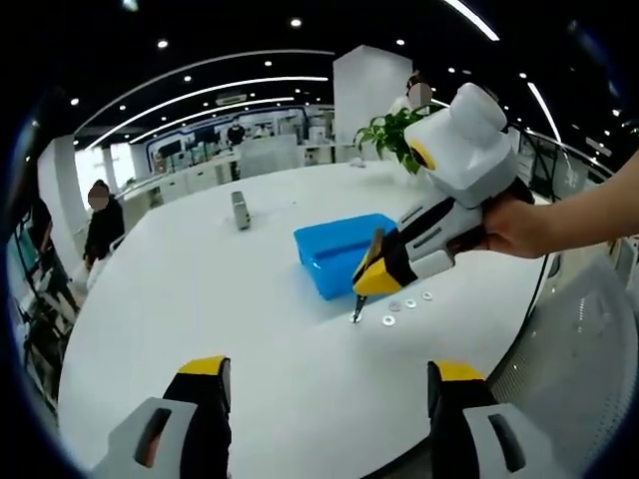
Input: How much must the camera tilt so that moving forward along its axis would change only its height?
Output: Approx. 60 degrees
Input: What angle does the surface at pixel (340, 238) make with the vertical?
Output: Approx. 11 degrees
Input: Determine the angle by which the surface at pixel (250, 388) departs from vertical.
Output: Approx. 90 degrees
